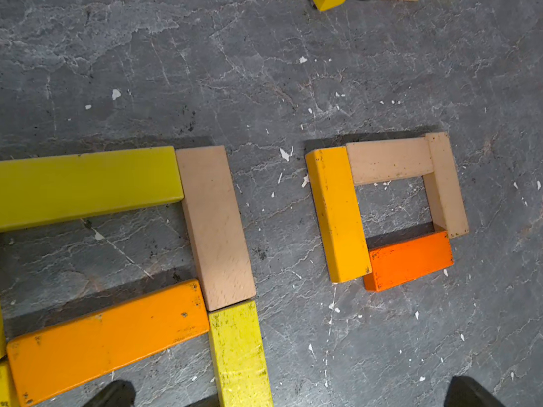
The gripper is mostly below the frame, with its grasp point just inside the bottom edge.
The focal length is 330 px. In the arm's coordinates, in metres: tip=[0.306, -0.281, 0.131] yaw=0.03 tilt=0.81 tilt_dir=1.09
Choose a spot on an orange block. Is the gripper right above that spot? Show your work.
Orange block: pixel (73, 351)
Spot straight below the gripper: (201, 347)
Gap right in the picture ≈ -0.064 m
Gap up in the picture ≈ 0.004 m
Picture right, in the arm's axes = (cos(yaw), sin(yaw)) = (cos(0.03), sin(0.03)) = (1.000, 0.030)
Picture up, in the arm's axes = (-sin(yaw), cos(yaw)) = (-0.030, 1.000)
Move = gap right · picture right + gap up · picture up = -0.064 · (1.000, 0.030) + 0.004 · (-0.030, 1.000) = (-0.064, 0.002) m
New position = tip + move = (0.306, -0.281) + (-0.064, 0.002) = (0.242, -0.279) m
Length of the move = √((-0.064)² + 0.002²) = 0.064 m
Lined up (within 0.02 m)? 0.064 ≥ 0.02, so no
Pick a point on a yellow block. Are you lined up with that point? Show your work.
Yellow block: pixel (37, 191)
Spot straight below the gripper: (201, 347)
Gap right in the picture ≈ -0.086 m
Gap up in the picture ≈ 0.074 m
Picture right, in the arm's axes = (cos(yaw), sin(yaw)) = (cos(0.03), sin(0.03)) = (1.000, 0.030)
Picture up, in the arm's axes = (-sin(yaw), cos(yaw)) = (-0.030, 1.000)
Move = gap right · picture right + gap up · picture up = -0.086 · (1.000, 0.030) + 0.074 · (-0.030, 1.000) = (-0.088, 0.071) m
New position = tip + move = (0.306, -0.281) + (-0.088, 0.071) = (0.218, -0.210) m
Length of the move = √((-0.088)² + 0.071²) = 0.113 m
Lined up (within 0.02 m)? 0.113 ≥ 0.02, so no
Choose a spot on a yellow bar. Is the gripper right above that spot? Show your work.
Yellow bar: pixel (245, 393)
Spot straight below the gripper: (201, 347)
Gap right in the picture ≈ 0.023 m
Gap up in the picture ≈ -0.024 m
Picture right, in the arm's axes = (cos(yaw), sin(yaw)) = (cos(0.03), sin(0.03)) = (1.000, 0.030)
Picture up, in the arm's axes = (-sin(yaw), cos(yaw)) = (-0.030, 1.000)
Move = gap right · picture right + gap up · picture up = 0.023 · (1.000, 0.030) + (-0.024) · (-0.030, 1.000) = (0.024, -0.023) m
New position = tip + move = (0.306, -0.281) + (0.024, -0.023) = (0.330, -0.304) m
Length of the move = √(0.024² + (-0.023)²) = 0.033 m
Lined up (within 0.02 m)? 0.033 ≥ 0.02, so no
